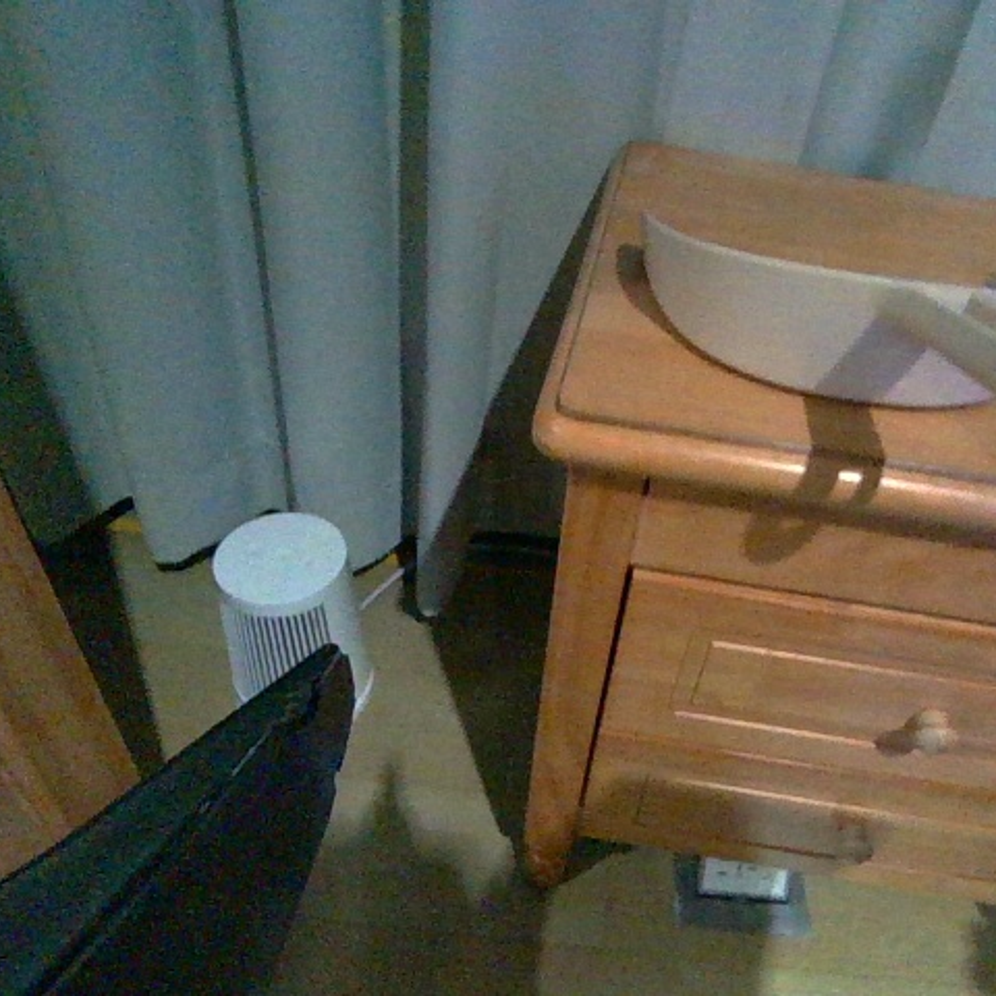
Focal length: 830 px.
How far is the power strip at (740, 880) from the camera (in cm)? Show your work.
True size ≈ 7.8 cm
Opposite edges: (697, 876), (788, 885)
Apparent size = √((788 − 697)² + (885 − 876)²) = 91 px
Distance from the camera = focal length × true size / apparent size = 830 × 7.8 / 91 = 71.1 cm
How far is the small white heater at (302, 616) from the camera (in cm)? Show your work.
True size ≈ 11.0 cm
Opposite edges: (225, 631), (360, 606)
Apparent size = √((360 − 225)² + (631 − 606)²) = 137 px
Distance from the camera = focal length × true size / apparent size = 830 × 11.0 / 137 = 66.6 cm
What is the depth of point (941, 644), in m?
0.421
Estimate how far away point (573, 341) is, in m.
0.404
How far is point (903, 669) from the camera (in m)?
0.436
